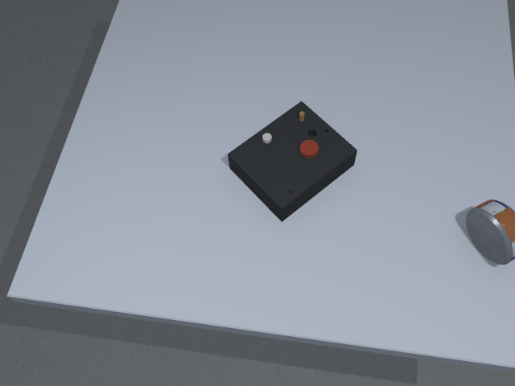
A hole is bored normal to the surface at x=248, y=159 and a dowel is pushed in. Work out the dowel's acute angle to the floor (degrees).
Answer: 90
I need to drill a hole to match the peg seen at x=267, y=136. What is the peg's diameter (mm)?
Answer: 14
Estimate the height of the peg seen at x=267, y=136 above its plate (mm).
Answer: 8
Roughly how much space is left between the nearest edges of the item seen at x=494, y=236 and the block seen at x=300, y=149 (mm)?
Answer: 178
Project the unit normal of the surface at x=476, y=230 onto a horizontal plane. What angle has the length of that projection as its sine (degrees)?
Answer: 90
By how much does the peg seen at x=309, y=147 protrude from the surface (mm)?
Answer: 8
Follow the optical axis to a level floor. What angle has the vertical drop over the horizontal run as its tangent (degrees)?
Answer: 61
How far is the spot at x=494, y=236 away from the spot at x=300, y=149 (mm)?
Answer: 291
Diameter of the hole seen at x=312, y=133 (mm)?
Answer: 15
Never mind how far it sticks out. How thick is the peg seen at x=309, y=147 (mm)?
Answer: 27
